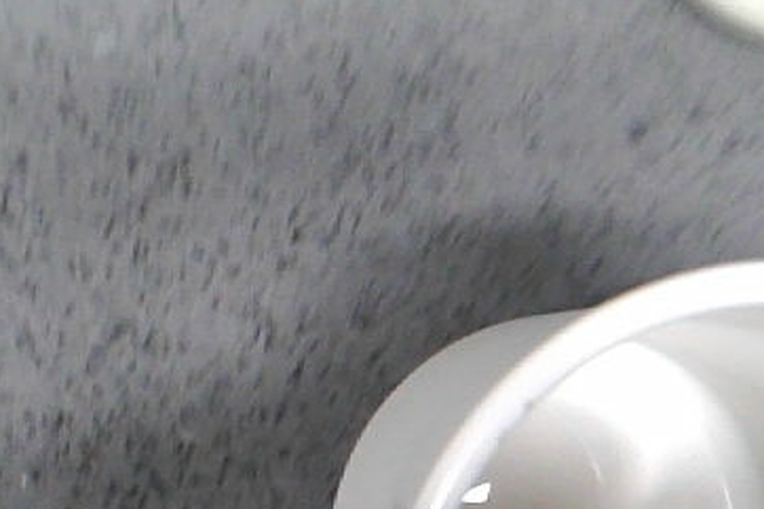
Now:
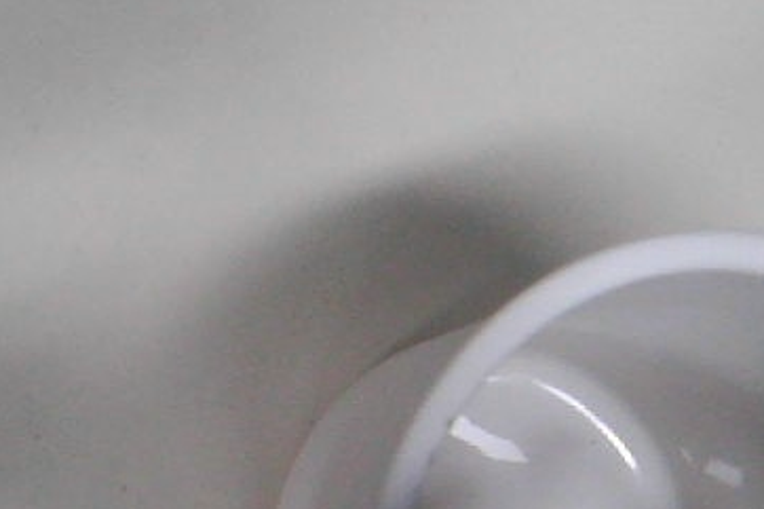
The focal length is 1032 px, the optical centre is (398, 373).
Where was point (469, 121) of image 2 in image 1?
out of view
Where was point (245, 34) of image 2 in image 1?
out of view
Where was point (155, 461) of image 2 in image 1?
out of view
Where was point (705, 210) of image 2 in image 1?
out of view
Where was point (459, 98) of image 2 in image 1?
out of view
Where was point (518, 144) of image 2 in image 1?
out of view
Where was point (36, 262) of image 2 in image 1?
out of view
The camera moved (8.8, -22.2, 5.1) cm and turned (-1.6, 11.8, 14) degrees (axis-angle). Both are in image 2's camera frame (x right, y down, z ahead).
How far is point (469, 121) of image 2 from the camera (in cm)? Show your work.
Same point in image 1: out of view, so can't triangulate
Depth: about 21.0 cm
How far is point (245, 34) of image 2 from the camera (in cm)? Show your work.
Same point in image 1: out of view, so can't triangulate
Depth: about 19.8 cm
